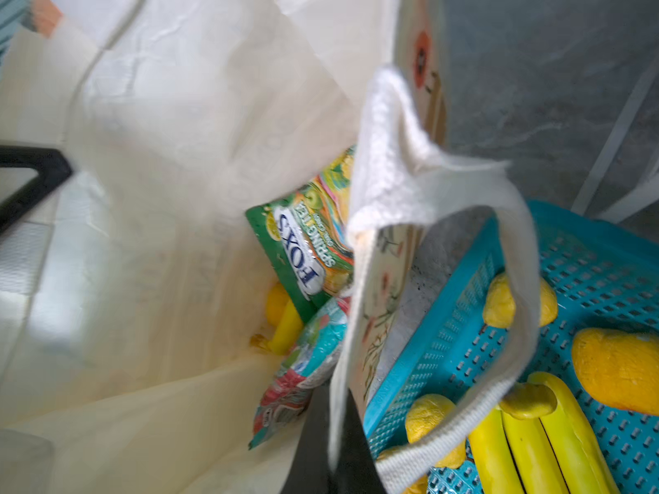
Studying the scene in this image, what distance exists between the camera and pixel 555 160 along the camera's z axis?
30.8 cm

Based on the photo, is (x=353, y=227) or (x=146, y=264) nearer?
(x=353, y=227)

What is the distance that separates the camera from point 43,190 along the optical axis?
0.161 meters

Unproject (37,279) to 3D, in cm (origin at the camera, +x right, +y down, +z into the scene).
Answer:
(-17.7, 1.8, 16.9)

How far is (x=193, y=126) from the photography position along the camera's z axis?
214 millimetres

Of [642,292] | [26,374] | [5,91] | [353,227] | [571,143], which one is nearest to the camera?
[353,227]

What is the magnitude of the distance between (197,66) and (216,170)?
0.081m

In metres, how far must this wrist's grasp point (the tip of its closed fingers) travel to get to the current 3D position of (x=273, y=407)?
0.125

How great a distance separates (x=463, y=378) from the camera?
29.6 centimetres

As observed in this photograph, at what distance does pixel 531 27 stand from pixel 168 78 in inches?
16.90

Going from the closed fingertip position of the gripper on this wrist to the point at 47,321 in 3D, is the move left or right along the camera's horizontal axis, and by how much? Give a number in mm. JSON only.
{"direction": "left", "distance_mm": 178}

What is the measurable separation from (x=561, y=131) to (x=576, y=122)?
16 millimetres

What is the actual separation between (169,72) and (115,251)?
0.122 metres

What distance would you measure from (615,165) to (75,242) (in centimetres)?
48.3

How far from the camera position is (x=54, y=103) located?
157 mm

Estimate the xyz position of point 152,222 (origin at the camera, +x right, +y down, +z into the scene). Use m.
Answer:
(-0.140, -0.018, 0.219)

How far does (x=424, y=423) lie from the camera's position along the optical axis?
0.257 meters

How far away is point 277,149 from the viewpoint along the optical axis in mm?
269

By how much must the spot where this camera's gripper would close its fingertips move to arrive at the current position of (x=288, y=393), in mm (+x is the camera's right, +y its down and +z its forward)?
(-29, 51, 109)

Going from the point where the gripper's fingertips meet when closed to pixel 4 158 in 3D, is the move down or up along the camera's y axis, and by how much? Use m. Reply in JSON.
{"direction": "up", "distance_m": 0.092}

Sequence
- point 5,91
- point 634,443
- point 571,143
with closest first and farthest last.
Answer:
point 5,91
point 634,443
point 571,143

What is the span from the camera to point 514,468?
0.248m

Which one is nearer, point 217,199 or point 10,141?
point 10,141

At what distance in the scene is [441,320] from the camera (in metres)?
0.224

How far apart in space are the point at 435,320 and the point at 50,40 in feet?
0.968

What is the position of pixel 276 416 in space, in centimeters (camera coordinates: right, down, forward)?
(-3.7, 11.0, 19.3)

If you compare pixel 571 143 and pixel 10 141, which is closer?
pixel 10 141
